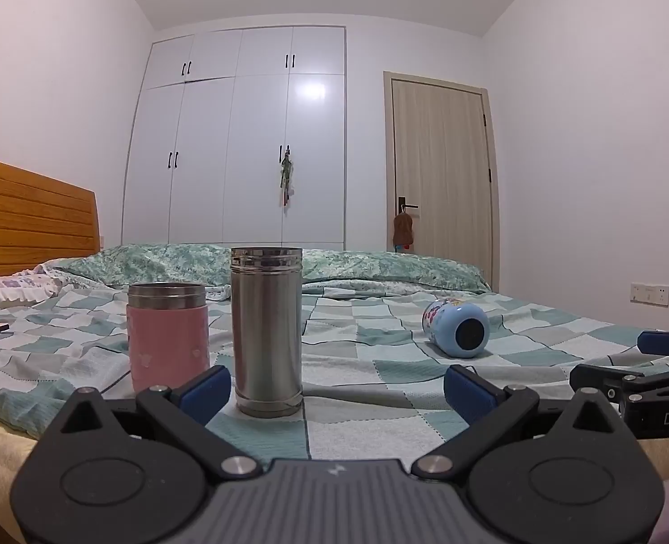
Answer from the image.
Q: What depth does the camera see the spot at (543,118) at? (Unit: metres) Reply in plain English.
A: Roughly 1.73 m from the viewpoint.
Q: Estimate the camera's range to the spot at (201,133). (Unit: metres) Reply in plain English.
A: I'd say 2.20 m.
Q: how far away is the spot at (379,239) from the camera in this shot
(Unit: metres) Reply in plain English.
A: 2.32 m or so.
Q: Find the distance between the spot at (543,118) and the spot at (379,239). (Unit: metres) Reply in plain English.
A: Looks like 1.44 m.
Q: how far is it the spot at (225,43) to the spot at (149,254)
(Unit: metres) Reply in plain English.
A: Just about 2.04 m.
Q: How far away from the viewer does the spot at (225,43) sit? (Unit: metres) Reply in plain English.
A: Estimated at 2.16 m.
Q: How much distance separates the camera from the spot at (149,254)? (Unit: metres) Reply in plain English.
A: About 1.19 m from the camera.
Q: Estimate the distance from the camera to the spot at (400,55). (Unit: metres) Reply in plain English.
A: 2.27 m, roughly.
